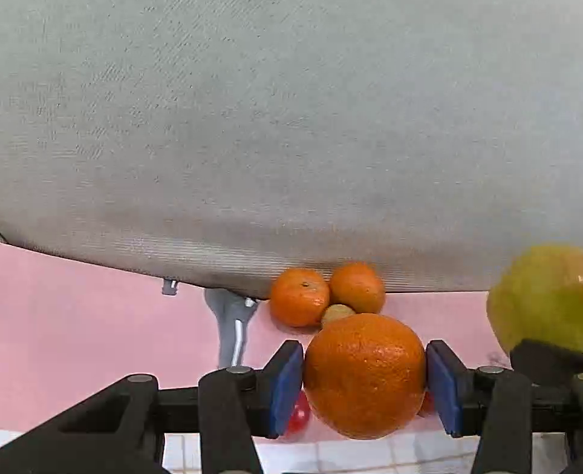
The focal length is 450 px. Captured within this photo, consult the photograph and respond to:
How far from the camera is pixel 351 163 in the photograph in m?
0.297

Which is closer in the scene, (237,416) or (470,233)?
(237,416)

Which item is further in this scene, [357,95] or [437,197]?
[437,197]

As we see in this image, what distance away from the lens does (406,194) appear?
31.0 cm

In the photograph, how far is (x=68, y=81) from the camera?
0.857 ft

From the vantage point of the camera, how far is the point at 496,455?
0.063 meters

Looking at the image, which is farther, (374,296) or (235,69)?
(374,296)

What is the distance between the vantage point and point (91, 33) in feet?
0.822

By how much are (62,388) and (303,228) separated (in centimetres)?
19.6

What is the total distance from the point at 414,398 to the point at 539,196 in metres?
0.256

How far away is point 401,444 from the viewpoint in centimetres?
25.4

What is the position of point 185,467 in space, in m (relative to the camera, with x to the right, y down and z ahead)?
(-0.060, 0.119, 0.212)

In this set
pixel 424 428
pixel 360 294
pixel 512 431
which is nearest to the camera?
pixel 512 431

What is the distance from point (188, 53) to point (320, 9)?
8.5 cm

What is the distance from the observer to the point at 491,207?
31.9 centimetres

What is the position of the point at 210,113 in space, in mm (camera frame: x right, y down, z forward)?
(-53, -77, 277)

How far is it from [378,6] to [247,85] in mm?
97

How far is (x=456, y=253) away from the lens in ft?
1.104

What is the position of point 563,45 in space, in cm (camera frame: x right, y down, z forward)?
(19.6, -14.6, 27.0)

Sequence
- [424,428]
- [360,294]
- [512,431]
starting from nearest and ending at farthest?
1. [512,431]
2. [424,428]
3. [360,294]

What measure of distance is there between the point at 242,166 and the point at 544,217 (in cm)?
24.0

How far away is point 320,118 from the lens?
0.283 m

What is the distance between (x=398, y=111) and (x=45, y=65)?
0.792ft
